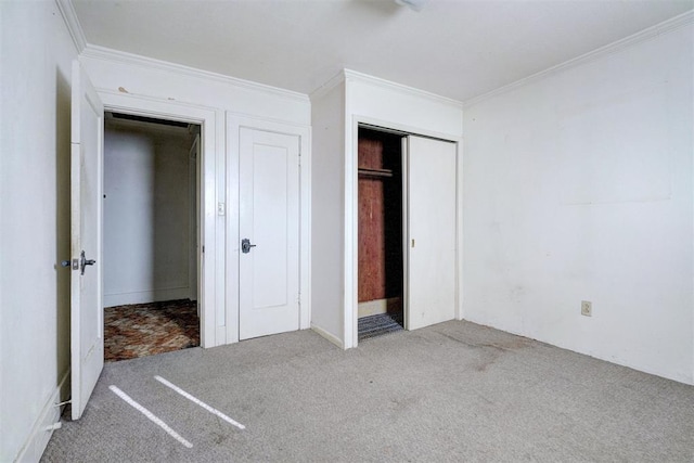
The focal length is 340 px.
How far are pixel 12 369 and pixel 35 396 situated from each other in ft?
1.17

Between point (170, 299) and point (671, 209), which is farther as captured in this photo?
point (170, 299)

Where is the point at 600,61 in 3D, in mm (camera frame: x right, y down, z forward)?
(2004, -1347, 2701)

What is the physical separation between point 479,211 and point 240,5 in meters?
2.88

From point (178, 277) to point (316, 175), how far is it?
2.89 meters

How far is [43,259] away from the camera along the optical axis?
174 centimetres

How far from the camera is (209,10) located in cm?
213

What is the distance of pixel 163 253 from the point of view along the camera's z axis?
4.88 meters

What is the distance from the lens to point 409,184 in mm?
3512

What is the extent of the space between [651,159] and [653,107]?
37cm

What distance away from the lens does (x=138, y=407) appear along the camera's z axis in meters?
2.03

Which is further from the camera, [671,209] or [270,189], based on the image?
[270,189]

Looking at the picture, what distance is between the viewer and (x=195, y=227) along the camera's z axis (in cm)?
444

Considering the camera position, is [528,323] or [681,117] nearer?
[681,117]

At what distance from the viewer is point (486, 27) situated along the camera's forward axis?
2328 millimetres

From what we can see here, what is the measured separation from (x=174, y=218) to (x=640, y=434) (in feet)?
17.4

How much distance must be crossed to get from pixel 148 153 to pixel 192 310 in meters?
2.30

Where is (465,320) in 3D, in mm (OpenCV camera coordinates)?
(1329, 995, 3820)

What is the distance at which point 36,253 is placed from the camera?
1.64 meters

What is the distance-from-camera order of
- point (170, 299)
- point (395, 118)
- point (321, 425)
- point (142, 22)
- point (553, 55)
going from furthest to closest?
point (170, 299) → point (395, 118) → point (553, 55) → point (142, 22) → point (321, 425)

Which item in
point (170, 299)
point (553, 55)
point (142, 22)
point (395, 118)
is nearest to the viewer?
point (142, 22)

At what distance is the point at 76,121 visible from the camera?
189 cm

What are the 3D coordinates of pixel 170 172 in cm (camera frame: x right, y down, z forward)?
(-255, -85, 494)
